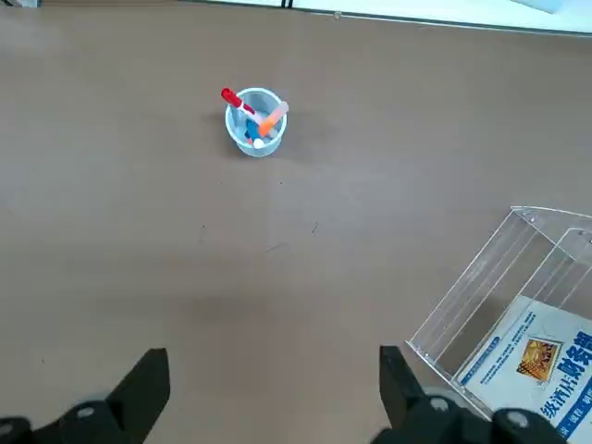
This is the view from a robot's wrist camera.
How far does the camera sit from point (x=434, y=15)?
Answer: 63.2cm
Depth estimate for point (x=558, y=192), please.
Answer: 64.7cm
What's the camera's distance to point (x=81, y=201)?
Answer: 61.3cm
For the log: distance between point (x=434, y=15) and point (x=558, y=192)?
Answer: 39.1cm
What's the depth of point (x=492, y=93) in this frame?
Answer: 64.0cm
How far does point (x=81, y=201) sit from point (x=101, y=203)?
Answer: 3.3cm
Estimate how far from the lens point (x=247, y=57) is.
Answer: 62.2cm
